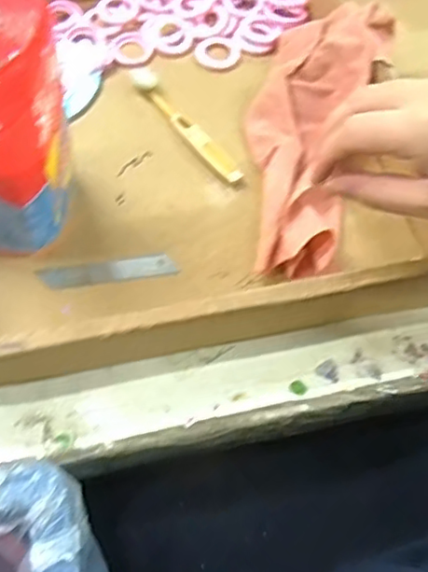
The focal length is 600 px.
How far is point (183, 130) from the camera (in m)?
0.490
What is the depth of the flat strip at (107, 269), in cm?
43.5
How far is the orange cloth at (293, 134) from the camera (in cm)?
45.8
